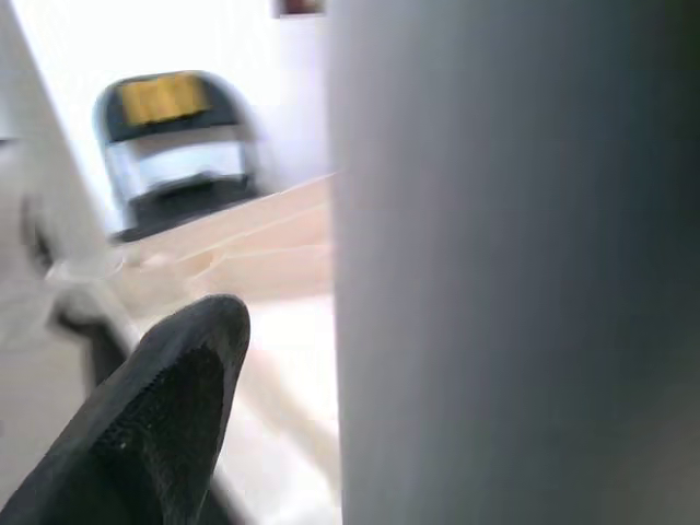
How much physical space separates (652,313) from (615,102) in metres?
0.036

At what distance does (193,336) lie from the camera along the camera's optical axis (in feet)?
0.243

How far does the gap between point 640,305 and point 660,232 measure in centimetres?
1.2

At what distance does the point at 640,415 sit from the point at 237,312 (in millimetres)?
76

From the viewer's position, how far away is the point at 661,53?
70 millimetres

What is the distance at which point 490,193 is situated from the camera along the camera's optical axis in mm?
96

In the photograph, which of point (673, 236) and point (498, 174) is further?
point (498, 174)

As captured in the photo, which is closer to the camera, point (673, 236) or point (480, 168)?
point (673, 236)

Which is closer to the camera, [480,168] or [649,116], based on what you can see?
[649,116]

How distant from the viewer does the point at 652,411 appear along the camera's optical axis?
0.239 feet

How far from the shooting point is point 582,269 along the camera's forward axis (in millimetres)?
79

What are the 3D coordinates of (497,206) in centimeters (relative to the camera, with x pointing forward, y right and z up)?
(9.4, 3.1, 1.1)

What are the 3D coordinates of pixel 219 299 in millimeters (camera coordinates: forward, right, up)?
(98, -29, -9)

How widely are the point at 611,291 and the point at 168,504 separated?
0.259ft

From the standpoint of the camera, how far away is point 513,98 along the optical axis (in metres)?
0.091

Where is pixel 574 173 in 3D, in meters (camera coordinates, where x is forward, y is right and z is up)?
(0.080, 0.040, 0.015)

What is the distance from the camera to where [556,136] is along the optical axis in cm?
8.3

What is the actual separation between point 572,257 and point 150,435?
7.5cm

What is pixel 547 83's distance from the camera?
0.279 feet

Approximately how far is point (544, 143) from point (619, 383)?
1.79 inches

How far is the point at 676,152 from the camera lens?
0.068 m
